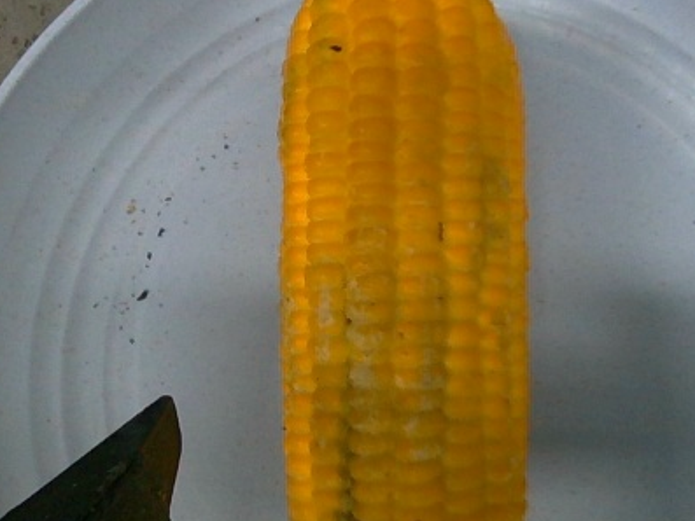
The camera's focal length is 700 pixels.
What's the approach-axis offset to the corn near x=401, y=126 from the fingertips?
1.6 inches.
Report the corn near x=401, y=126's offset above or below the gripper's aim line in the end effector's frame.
Up by 1.1 inches.
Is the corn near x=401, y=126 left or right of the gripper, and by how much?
Left by 0.3 inches.
